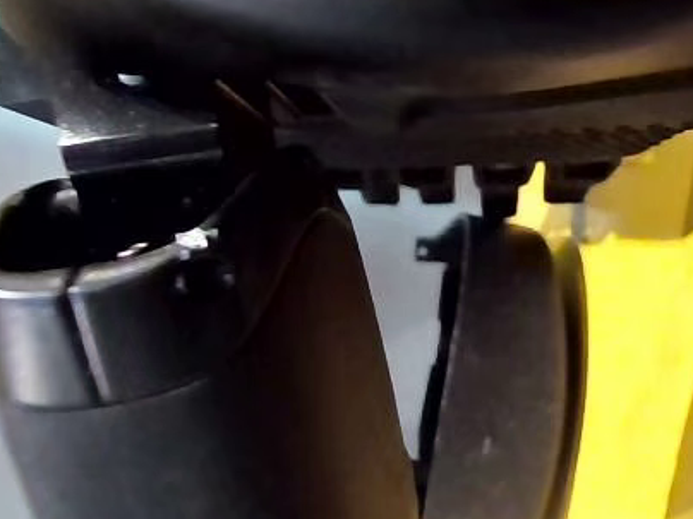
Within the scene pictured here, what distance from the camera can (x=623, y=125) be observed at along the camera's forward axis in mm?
72

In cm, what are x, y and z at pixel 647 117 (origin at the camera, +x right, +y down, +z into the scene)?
(4.2, -2.0, 6.7)

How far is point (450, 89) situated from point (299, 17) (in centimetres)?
2.0

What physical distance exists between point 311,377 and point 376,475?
0.87 inches

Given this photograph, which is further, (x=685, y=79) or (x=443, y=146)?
(x=443, y=146)

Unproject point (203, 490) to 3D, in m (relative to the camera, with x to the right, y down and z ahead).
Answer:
(-0.014, 0.023, 0.055)

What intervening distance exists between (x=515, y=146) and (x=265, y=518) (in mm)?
61

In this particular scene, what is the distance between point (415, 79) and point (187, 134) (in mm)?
29

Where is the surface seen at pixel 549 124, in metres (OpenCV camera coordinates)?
(0.029, -0.019, 0.071)

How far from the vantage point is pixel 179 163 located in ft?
0.22

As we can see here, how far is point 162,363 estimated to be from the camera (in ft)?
0.17

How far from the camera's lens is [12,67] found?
73 mm

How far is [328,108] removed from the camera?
0.07 meters

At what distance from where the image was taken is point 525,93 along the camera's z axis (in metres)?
0.06

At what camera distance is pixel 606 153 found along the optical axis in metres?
0.08

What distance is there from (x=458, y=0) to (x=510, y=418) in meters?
0.13

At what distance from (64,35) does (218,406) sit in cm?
4.7

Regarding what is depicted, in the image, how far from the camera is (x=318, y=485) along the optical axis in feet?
0.21

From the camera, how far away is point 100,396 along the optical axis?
0.05 m

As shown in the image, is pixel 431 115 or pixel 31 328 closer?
pixel 31 328
